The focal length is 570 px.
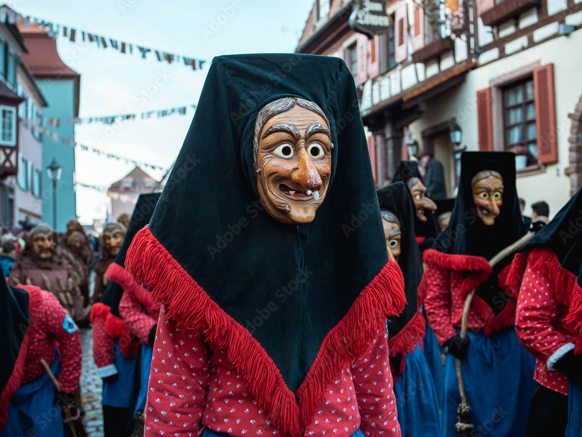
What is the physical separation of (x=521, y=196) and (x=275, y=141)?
11268 mm

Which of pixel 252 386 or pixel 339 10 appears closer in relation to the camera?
pixel 252 386

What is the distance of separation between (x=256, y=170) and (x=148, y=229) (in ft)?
1.39

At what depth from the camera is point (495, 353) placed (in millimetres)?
4278

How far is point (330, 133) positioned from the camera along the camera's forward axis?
79.9 inches

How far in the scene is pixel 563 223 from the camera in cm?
317

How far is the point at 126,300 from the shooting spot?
4842mm

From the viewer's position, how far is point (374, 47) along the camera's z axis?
1859 cm

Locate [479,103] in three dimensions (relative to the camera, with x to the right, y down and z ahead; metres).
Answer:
(4.47, -2.72, 13.37)

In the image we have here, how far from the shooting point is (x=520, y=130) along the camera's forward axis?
1247 cm

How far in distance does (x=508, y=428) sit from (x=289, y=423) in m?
2.88

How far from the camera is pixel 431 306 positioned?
4.53 metres

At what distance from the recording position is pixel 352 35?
20.3 m

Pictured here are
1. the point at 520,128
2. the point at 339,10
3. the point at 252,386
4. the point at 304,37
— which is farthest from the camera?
the point at 304,37

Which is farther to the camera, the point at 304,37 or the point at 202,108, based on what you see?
the point at 304,37

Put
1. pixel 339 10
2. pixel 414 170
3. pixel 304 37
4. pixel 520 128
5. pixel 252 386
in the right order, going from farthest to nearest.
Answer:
pixel 304 37 > pixel 339 10 > pixel 520 128 > pixel 414 170 > pixel 252 386

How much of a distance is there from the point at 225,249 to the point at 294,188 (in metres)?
0.32

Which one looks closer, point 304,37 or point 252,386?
point 252,386

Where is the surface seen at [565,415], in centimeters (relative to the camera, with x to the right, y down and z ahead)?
(151, 109, 310)

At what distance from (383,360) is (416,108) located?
1431cm

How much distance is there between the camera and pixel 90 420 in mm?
6049

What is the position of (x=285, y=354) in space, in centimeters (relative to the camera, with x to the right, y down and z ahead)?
(-2, 47, 195)

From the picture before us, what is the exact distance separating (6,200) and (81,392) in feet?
72.7
